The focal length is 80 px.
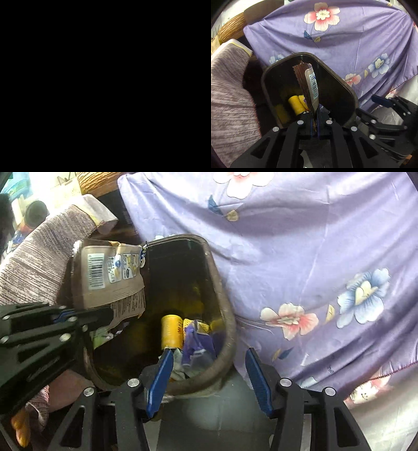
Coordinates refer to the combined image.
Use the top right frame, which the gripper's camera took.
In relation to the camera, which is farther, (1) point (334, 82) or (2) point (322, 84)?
(2) point (322, 84)

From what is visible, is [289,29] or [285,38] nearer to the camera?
[289,29]

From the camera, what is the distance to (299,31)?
0.966ft

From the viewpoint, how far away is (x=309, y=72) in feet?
0.274

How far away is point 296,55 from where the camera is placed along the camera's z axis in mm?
285

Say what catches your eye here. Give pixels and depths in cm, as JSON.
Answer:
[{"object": "bin", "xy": [347, 89], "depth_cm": 21.0}, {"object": "wrapper", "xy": [310, 89], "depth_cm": 8.8}]

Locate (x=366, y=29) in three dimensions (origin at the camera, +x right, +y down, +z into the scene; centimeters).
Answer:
(21.2, -23.9, 20.8)

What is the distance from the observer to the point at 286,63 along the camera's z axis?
286mm

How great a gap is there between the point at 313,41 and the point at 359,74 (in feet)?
0.993

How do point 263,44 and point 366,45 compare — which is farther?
point 263,44

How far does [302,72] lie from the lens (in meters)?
0.077

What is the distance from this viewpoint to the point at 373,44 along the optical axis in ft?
0.809

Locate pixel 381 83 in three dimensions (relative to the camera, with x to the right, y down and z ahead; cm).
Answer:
(33.7, -1.7, 29.6)

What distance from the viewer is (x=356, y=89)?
414 mm

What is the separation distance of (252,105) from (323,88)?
272 mm

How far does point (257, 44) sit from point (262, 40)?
4.0 centimetres

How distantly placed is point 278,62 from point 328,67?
0.182 m

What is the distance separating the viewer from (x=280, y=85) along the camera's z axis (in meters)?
0.332
